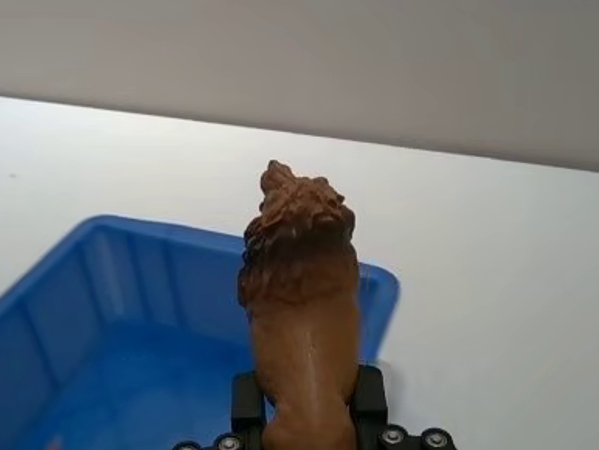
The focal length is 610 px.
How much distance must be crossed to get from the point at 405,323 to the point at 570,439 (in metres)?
0.111

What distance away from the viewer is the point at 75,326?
33.9 cm

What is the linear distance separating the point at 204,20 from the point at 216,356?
0.335 metres

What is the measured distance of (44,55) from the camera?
2.080 ft

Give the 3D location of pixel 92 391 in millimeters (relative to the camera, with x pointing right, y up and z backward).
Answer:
(-115, -93, -335)

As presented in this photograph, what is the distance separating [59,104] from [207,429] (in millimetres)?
455

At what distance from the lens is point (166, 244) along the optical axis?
333 millimetres

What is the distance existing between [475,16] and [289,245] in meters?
0.379

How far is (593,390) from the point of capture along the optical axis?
1.095 ft

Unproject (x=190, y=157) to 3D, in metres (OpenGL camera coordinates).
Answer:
(-0.098, 0.061, -0.550)

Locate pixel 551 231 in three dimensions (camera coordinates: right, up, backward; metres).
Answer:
(0.182, -0.005, -0.443)

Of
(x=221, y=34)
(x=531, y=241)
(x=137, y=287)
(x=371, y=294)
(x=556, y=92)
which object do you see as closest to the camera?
(x=371, y=294)

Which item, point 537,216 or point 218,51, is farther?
point 218,51

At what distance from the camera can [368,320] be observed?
0.275m

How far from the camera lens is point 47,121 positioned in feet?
2.004

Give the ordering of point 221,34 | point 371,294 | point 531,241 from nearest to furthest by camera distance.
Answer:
point 371,294 → point 531,241 → point 221,34

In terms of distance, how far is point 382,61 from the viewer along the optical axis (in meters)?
0.523

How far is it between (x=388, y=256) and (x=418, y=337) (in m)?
0.076

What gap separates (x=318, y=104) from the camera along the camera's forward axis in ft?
1.859

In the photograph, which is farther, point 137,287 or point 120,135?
point 120,135

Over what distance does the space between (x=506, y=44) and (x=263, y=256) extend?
1.266 ft

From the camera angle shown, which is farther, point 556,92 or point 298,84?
point 298,84

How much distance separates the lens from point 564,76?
47.8 cm
